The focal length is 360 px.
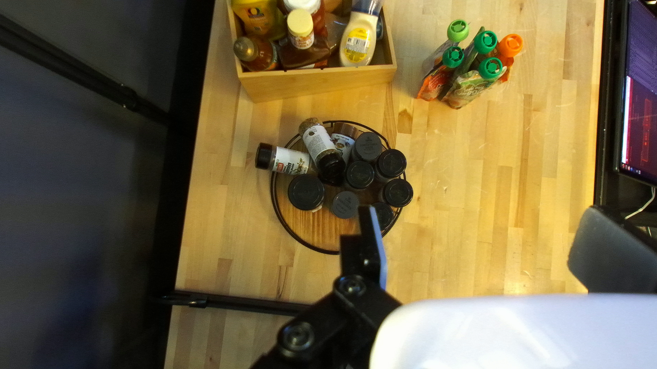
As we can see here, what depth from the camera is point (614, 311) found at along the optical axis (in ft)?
0.250

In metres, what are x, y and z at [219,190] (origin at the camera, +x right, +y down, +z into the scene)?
(-0.204, -0.004, 0.684)

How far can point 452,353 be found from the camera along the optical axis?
0.226ft

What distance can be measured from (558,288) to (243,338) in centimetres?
58.9

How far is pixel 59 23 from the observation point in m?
0.556

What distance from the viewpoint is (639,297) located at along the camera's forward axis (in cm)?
8.2

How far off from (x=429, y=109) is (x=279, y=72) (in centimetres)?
29.8

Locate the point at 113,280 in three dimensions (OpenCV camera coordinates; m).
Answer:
(-0.424, 0.174, 0.713)

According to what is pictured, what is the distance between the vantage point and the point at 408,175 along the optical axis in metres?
0.683

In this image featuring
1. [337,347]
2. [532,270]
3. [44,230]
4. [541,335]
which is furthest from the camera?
[532,270]

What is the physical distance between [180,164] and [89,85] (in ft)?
1.092

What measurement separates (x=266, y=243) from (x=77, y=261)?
0.322 m

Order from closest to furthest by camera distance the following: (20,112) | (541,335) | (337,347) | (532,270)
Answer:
(541,335) < (337,347) < (20,112) < (532,270)

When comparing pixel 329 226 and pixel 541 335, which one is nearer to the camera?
pixel 541 335

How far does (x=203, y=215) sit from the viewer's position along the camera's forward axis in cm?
68.1

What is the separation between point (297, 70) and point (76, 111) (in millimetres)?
373

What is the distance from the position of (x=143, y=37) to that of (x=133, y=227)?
1.334 ft

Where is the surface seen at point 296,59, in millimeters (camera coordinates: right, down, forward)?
(-49, -215, 582)

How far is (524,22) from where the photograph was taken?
705 millimetres

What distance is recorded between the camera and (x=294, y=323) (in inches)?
3.83

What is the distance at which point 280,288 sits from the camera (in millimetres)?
670

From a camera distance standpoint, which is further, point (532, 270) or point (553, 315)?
point (532, 270)

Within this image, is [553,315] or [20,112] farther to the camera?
[20,112]
